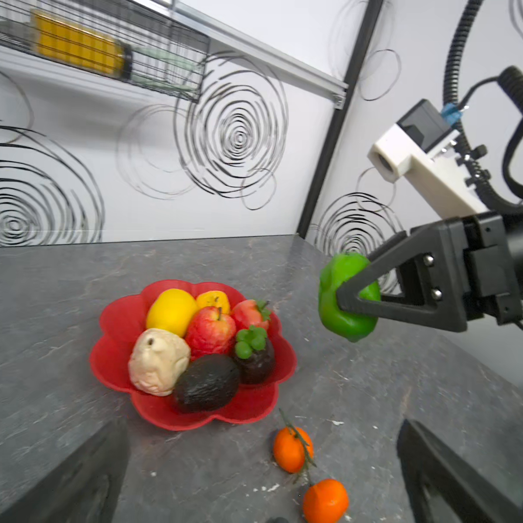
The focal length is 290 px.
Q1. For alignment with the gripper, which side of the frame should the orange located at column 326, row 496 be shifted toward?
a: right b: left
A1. b

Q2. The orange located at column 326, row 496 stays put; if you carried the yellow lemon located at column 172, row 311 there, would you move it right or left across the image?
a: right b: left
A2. a

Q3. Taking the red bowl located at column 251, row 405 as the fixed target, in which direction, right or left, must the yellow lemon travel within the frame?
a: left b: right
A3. b

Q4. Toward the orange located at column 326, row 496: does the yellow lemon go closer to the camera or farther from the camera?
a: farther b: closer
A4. b

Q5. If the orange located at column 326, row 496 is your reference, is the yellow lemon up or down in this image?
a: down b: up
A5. b

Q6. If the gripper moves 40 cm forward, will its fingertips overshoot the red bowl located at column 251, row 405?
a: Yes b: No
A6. a

